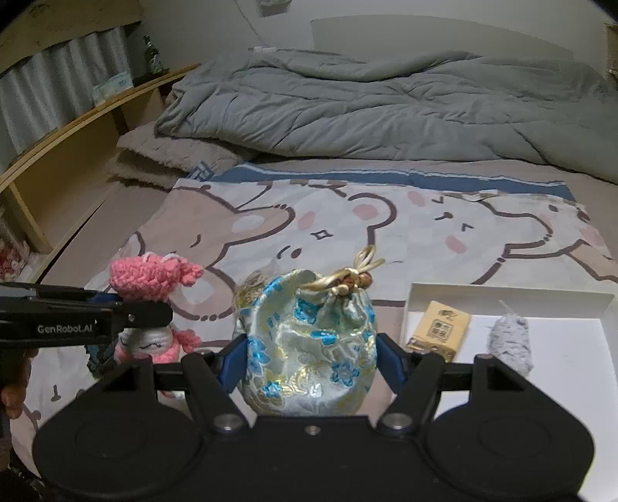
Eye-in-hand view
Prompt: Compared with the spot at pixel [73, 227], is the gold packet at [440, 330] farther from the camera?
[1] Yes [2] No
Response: [2] No

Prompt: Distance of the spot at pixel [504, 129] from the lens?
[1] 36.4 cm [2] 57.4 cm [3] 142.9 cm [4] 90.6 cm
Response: [2] 57.4 cm

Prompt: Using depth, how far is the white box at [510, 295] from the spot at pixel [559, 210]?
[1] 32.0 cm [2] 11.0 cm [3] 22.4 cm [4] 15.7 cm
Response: [1] 32.0 cm

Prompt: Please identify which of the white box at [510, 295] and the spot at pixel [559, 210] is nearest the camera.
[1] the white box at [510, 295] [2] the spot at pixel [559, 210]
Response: [1] the white box at [510, 295]

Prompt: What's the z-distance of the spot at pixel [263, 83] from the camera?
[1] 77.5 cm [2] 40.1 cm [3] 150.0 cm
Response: [1] 77.5 cm

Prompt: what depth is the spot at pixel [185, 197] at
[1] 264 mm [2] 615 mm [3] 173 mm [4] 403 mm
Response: [2] 615 mm

